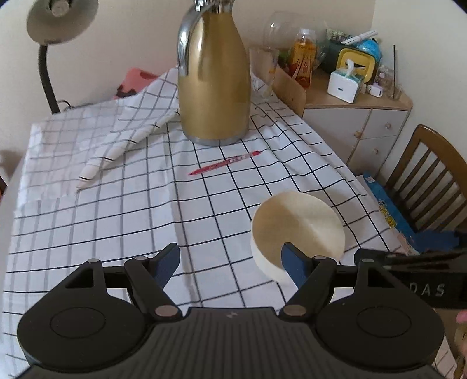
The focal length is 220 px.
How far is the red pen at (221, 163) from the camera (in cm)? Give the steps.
Real span ≈ 14.2 cm
Opposite edges: (188, 174), (260, 151)
Span in pixels = √((260 - 188)² + (174 - 151)²) = 76 px
Depth = focal length × real span / span in pixels = 220 × 14.2 / 76 = 41.1 cm
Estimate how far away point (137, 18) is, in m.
0.47
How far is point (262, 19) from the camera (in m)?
0.54
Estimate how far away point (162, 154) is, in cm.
40.2
